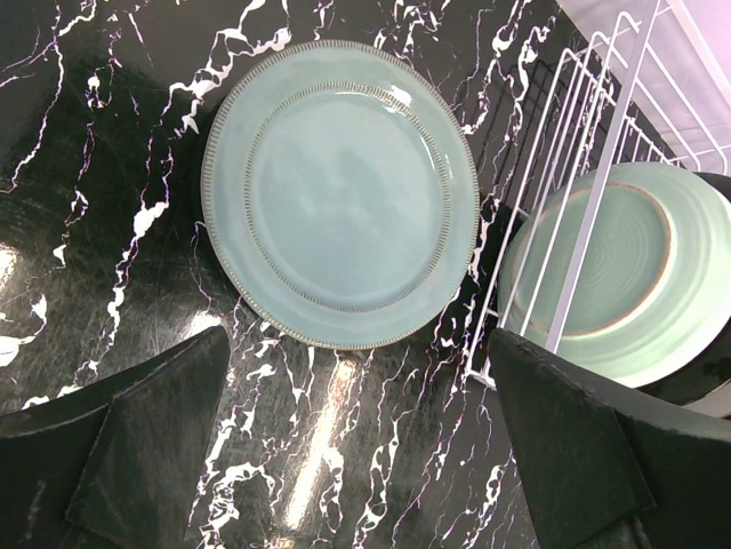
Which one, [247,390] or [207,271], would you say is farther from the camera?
[247,390]

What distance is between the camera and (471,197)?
37.1 cm

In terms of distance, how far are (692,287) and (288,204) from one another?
0.28 meters

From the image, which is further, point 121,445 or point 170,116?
point 170,116

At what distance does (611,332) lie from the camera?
0.33 m

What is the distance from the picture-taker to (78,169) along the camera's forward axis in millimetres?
265

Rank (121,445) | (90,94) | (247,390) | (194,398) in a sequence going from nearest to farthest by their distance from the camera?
(121,445) → (194,398) → (90,94) → (247,390)

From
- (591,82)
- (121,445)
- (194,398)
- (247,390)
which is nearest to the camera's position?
(121,445)

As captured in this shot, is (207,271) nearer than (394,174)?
Yes

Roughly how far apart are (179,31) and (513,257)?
1.079ft

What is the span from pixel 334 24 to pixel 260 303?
0.23 metres

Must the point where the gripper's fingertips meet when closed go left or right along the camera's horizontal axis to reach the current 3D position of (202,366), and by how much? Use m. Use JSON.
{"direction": "left", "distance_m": 0.044}

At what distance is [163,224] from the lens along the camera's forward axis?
29.3cm

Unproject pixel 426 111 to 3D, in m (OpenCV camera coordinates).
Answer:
(0.047, -0.132, 0.351)

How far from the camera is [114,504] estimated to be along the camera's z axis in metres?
0.08

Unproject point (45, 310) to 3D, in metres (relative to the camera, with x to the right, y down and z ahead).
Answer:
(-0.191, 0.019, 0.261)

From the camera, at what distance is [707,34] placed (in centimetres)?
46.3

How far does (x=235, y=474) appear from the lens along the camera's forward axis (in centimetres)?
33.2

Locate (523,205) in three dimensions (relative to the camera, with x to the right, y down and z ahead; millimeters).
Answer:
(170, -79, 481)

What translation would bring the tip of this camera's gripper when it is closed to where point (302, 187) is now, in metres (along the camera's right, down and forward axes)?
(-0.044, -0.085, 0.168)

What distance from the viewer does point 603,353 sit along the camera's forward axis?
12.99 inches

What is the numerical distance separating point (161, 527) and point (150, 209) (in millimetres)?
234

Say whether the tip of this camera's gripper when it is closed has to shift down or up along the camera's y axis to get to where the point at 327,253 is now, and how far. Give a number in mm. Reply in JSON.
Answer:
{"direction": "up", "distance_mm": 38}

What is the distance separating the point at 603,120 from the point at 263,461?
1.801ft

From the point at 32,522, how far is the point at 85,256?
246 mm

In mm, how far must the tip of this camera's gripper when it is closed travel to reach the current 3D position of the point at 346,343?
172

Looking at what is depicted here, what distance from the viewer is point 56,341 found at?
0.872 feet
